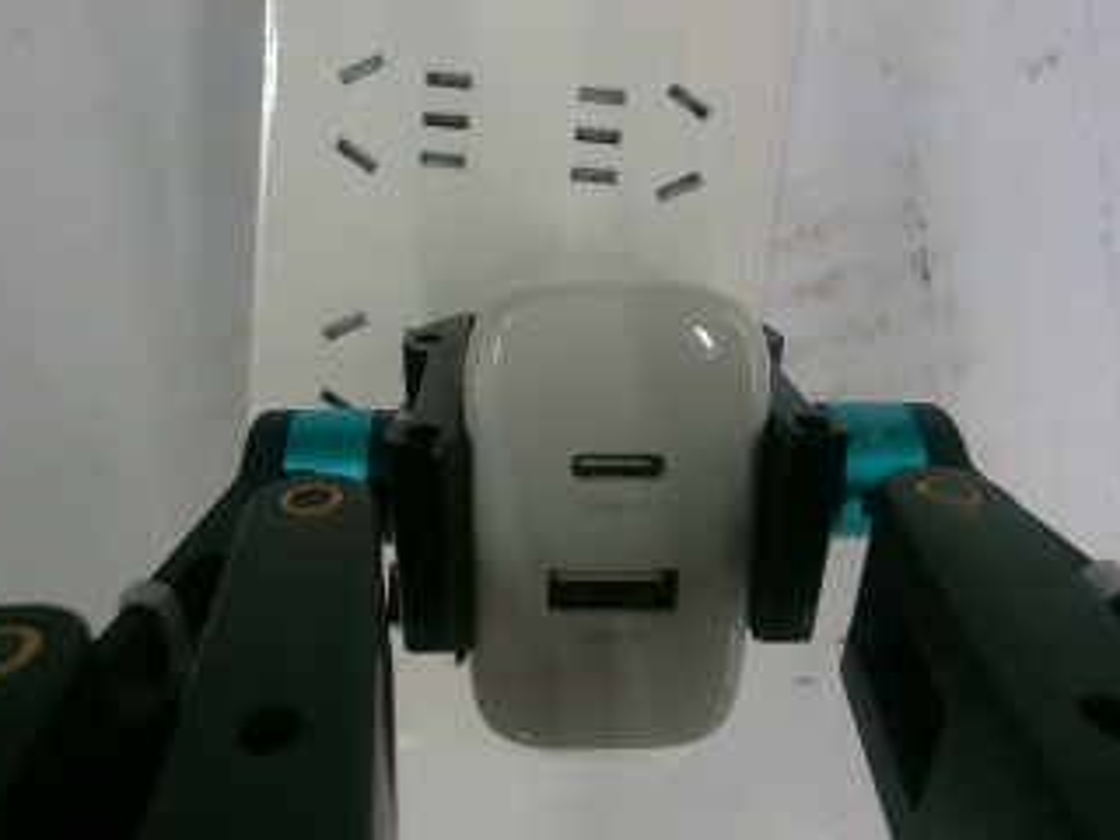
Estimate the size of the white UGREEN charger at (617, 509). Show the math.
True size ≈ 5.8 cm
Edge pixels: (617, 285), (617, 747)
Size in pixels = 747 - 285 = 462 px
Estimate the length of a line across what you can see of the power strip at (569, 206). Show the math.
True size ≈ 8.4 cm
Edge pixels: (264, 206), (768, 206)
Size in pixels = 768 - 264 = 504 px
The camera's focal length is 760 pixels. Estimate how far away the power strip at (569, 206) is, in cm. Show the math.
Distance from the camera = focal length * true size / size in pixels = 760 * 8.4 / 504 = 12.7 cm
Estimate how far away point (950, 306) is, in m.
0.157
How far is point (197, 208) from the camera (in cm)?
15.6
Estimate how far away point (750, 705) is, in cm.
17.1
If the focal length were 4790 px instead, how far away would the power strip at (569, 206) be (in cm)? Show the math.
Distance from the camera = focal length * true size / size in pixels = 4790 * 8.4 / 504 = 79.8 cm
